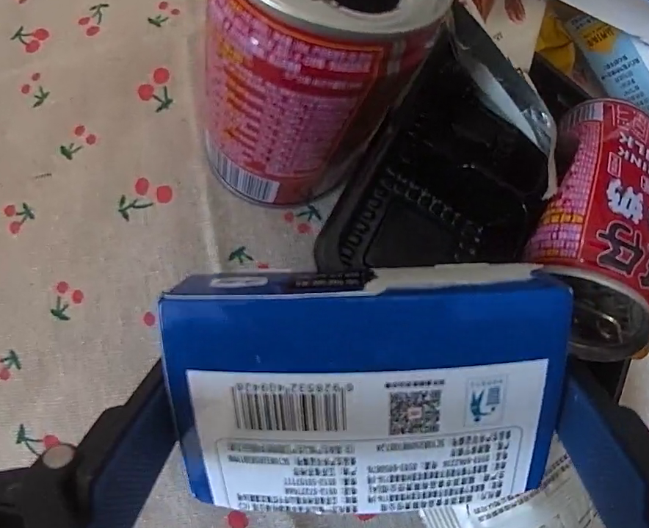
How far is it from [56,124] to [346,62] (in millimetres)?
115

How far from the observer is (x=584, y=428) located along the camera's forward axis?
82mm

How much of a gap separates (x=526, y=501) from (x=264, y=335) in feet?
0.338

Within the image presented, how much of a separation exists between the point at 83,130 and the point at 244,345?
0.332 feet

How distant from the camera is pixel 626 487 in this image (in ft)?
0.201

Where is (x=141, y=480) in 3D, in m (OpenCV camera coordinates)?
(-0.040, 0.046, 0.083)

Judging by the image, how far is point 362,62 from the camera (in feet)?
0.249

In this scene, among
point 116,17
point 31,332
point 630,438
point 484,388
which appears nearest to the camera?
point 630,438

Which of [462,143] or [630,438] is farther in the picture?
[462,143]

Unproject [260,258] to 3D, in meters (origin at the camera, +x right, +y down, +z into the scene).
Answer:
(-0.020, -0.002, 0.142)

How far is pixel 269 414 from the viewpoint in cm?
9.5

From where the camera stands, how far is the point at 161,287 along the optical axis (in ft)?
0.435

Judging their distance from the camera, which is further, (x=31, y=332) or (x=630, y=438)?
(x=31, y=332)

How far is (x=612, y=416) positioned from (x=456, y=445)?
0.117ft

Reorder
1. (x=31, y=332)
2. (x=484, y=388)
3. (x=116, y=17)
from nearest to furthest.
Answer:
(x=484, y=388) → (x=31, y=332) → (x=116, y=17)

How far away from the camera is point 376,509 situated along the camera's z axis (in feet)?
0.325

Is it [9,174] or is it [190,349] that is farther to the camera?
[9,174]

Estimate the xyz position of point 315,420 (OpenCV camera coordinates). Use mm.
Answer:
(-2, 34, 94)

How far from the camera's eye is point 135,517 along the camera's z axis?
78mm

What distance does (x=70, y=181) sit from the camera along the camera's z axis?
0.432 feet

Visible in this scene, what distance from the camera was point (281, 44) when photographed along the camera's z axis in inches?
2.87

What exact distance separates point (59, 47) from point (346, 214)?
13.1 centimetres

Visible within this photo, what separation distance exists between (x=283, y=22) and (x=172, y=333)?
6.6cm
